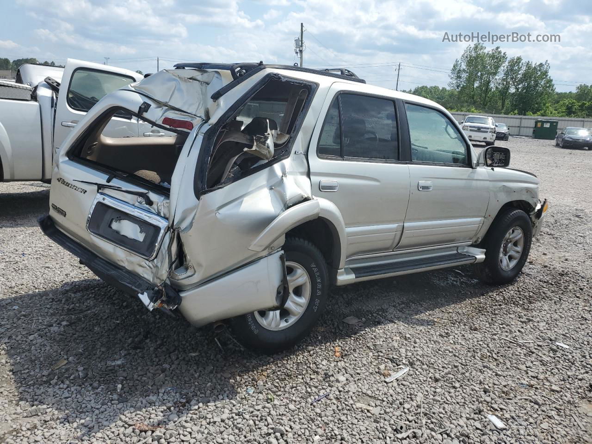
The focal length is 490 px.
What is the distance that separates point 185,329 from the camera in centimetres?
385

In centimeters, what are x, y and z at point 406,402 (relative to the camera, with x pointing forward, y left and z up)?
(316, -72, -117)

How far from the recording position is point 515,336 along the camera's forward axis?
14.0 feet

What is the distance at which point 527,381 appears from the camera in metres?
3.53

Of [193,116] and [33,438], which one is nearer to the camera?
[33,438]

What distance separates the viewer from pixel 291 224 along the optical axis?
324 cm

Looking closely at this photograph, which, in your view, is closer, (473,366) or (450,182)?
(473,366)

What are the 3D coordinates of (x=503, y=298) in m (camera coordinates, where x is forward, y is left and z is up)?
(5.18, -2.22, -0.81)

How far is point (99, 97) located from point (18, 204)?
2.22 metres

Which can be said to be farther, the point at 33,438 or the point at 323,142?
the point at 323,142

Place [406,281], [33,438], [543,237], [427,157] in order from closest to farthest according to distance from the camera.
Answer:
[33,438]
[427,157]
[406,281]
[543,237]

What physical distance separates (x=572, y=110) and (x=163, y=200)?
8429 cm

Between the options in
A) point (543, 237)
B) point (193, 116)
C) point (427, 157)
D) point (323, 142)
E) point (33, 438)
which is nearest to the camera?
point (33, 438)

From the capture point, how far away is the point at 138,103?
329 cm

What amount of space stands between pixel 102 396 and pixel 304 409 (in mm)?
1228

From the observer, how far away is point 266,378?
129 inches

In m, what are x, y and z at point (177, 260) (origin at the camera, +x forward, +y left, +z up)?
(3.00, 0.73, -0.24)

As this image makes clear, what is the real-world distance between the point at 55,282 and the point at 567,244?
7169 mm

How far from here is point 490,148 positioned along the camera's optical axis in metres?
5.05

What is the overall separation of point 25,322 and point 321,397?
2.34 m

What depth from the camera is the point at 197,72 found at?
3244mm

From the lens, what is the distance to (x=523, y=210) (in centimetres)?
564

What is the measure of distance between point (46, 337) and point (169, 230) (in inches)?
56.1
